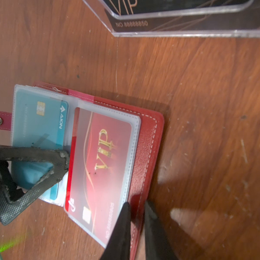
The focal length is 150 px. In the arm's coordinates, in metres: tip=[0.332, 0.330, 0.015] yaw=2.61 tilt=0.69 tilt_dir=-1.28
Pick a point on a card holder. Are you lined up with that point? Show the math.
Card holder: pixel (147, 139)
Going straight down, the gripper lands at: (135, 210)
Error right in the picture: about 0.009 m
Error up in the picture: about 0.044 m
Picture right, in the arm's axes = (cos(yaw), sin(yaw)) = (cos(2.61), sin(2.61)) = (-0.862, 0.507)
Picture up, in the arm's axes = (-sin(yaw), cos(yaw)) = (-0.507, -0.862)
Move = error right * picture right + error up * picture up = 0.009 * (-0.862, 0.507) + 0.044 * (-0.507, -0.862) = (-0.030, -0.033) m
Goal = tip + move = (0.332, 0.330) + (-0.030, -0.033) = (0.302, 0.297) m
Length of the move = sqrt((-0.030)^2 + (-0.033)^2) = 0.045 m
Lined up (within 0.02 m)? 0.045 >= 0.02, so no
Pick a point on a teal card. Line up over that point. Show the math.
Teal card: pixel (39, 121)
Going straight down, the gripper lands at: (135, 210)
Error right in the picture: about -0.092 m
Error up in the picture: about 0.055 m
Picture right, in the arm's axes = (cos(yaw), sin(yaw)) = (cos(2.61), sin(2.61)) = (-0.862, 0.507)
Picture up, in the arm's axes = (-sin(yaw), cos(yaw)) = (-0.507, -0.862)
Move = error right * picture right + error up * picture up = -0.092 * (-0.862, 0.507) + 0.055 * (-0.507, -0.862) = (0.051, -0.094) m
Goal = tip + move = (0.332, 0.330) + (0.051, -0.094) = (0.383, 0.236) m
Length of the move = sqrt(0.051^2 + (-0.094)^2) = 0.107 m
Lined up before the move (within 0.02 m)? 0.107 >= 0.02, so no
